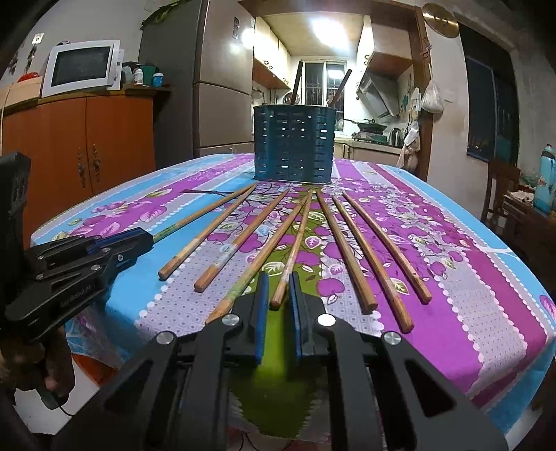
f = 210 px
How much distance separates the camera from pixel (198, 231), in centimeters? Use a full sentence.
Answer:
Pixel (198, 231) appears at a camera distance of 19.8 centimeters.
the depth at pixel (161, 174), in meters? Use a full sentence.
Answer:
Along the camera's viewing axis, pixel (161, 174) is 0.478 meters out.
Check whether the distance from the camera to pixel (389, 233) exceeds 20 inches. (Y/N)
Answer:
N
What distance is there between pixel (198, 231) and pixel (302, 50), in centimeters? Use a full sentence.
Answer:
Pixel (198, 231) and pixel (302, 50) sit about 373.9 centimeters from each other.
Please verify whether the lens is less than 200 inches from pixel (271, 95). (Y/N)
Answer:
Y
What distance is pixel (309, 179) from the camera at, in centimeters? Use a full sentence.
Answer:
From the viewpoint of this photo, pixel (309, 179) is 36.6 centimeters away.
